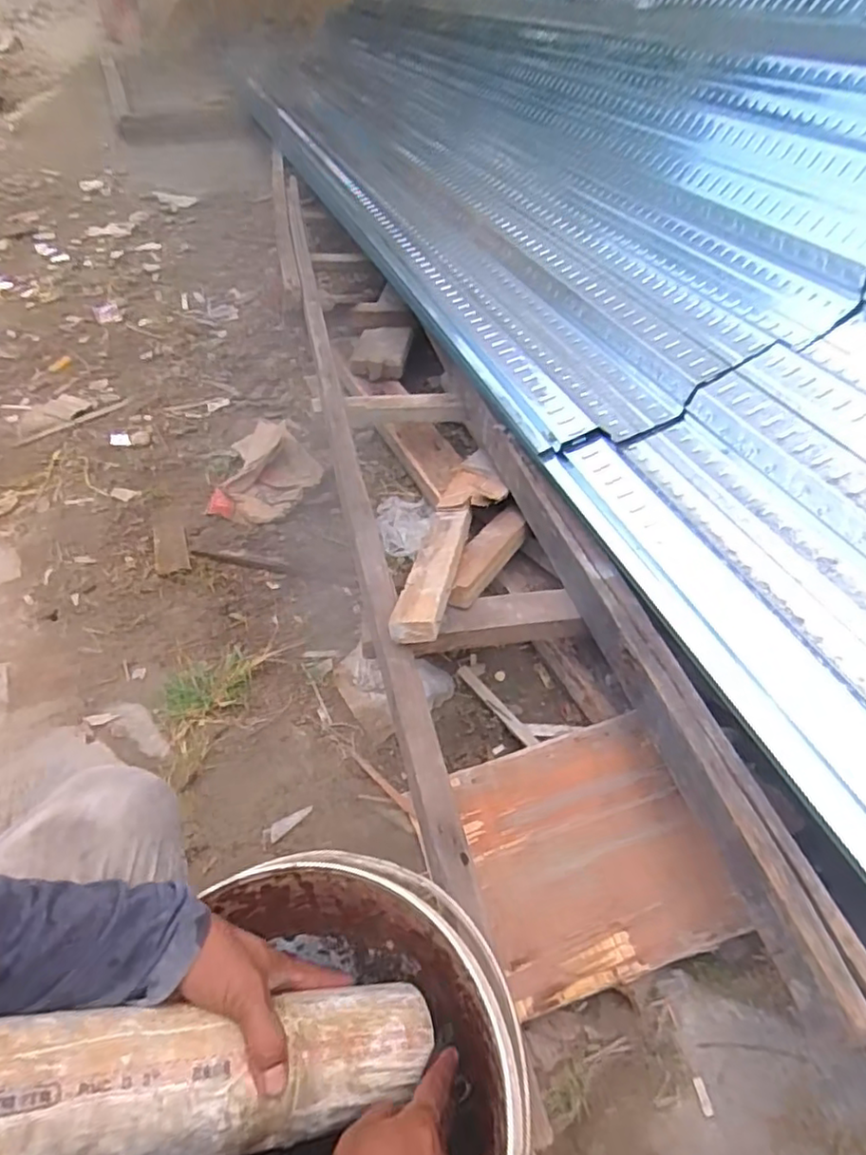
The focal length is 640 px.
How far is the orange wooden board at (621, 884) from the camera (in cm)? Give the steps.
Edges: (546, 741), (635, 979)
Actual size ≈ 32.7 cm
Apparent size = √((635 − 546)² + (979 − 741)²) = 254 px
Depth = focal length × actual size ÷ apparent size = 640 × 32.7 ÷ 254 = 82.4 cm
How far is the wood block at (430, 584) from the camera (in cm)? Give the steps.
Edges: (450, 510), (408, 645)
Actual size ≈ 20.6 cm
Apparent size = √((450 − 408)² + (645 − 510)²) = 141 px
Depth = focal length × actual size ÷ apparent size = 640 × 20.6 ÷ 141 = 93.5 cm
